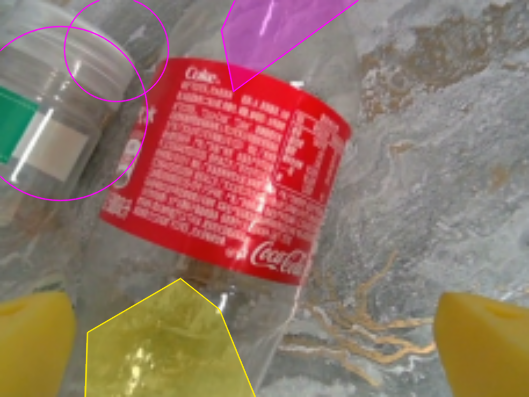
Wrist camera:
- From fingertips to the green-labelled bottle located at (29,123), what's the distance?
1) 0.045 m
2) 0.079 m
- 2)
